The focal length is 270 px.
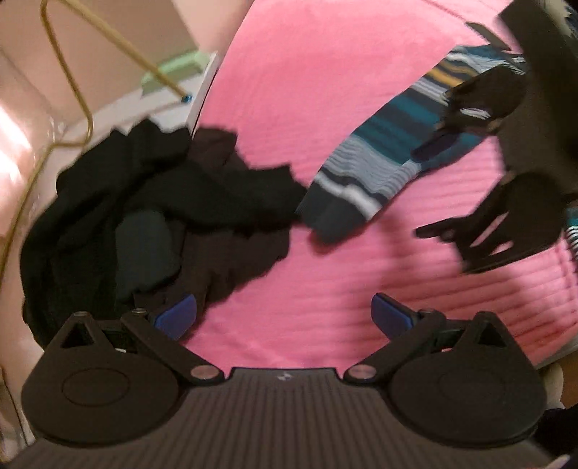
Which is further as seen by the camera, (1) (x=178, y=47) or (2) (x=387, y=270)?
(1) (x=178, y=47)

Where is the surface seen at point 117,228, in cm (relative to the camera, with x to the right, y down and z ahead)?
(-20.4, -1.0, 27.8)

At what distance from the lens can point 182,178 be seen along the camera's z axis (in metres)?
0.31

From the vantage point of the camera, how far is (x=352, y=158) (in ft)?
1.07

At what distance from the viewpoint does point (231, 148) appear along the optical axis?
15.27 inches

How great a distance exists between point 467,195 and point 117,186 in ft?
1.42

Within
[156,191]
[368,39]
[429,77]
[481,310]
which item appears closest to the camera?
[481,310]

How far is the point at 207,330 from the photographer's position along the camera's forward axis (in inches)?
11.43

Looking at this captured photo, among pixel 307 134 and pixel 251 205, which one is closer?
pixel 251 205

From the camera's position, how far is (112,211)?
0.916 feet

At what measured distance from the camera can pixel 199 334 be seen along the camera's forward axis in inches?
11.41

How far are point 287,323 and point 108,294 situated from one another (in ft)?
0.69

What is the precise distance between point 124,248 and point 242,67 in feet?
1.58

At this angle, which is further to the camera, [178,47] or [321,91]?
[178,47]

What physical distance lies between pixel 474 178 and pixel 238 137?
358 mm

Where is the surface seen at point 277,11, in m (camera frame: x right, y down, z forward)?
(-0.035, -0.756, 0.675)

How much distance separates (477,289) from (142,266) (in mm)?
359

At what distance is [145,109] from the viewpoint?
528mm

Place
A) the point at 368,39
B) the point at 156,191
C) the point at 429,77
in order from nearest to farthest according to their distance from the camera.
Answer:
1. the point at 156,191
2. the point at 429,77
3. the point at 368,39

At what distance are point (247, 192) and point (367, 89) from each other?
28.2 centimetres

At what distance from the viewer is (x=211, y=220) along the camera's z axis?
29.7 cm

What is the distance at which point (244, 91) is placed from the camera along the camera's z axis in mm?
473

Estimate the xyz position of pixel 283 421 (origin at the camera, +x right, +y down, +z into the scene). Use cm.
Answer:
(-0.1, 3.8, 4.6)
